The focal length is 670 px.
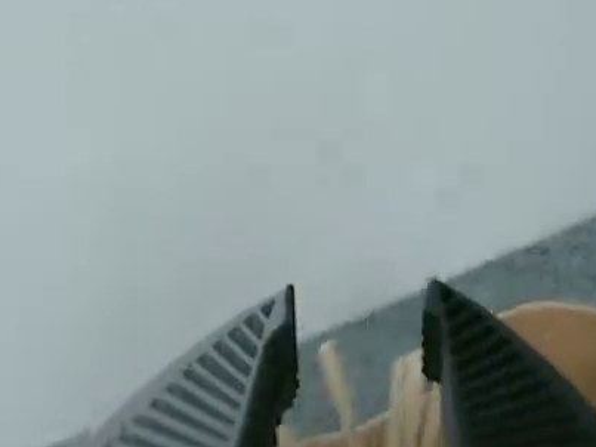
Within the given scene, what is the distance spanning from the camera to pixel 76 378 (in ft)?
1.46

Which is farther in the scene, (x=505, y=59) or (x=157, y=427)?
(x=505, y=59)

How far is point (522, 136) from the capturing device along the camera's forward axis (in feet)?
1.81

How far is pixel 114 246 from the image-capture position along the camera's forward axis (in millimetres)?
416

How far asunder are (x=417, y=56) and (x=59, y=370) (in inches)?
12.37

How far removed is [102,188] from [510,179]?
1.128 feet

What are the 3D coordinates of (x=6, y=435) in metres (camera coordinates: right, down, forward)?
(-0.180, 0.131, 0.440)

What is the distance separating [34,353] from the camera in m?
0.42

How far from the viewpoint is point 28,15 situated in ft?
1.11

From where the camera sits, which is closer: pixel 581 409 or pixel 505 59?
pixel 581 409

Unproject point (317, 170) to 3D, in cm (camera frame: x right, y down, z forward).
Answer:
(1.3, -3.7, 46.6)

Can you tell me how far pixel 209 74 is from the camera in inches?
15.65

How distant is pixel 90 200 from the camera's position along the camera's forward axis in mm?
396

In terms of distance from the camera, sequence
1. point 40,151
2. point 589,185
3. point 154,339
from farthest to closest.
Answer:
1. point 589,185
2. point 154,339
3. point 40,151

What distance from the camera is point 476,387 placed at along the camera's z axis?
9.6cm

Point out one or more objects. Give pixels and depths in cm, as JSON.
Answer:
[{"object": "pale wall", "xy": [323, 55], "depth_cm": 42.8}]

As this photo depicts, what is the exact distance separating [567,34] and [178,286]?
1.191 feet

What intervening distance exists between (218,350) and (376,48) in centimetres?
37.0
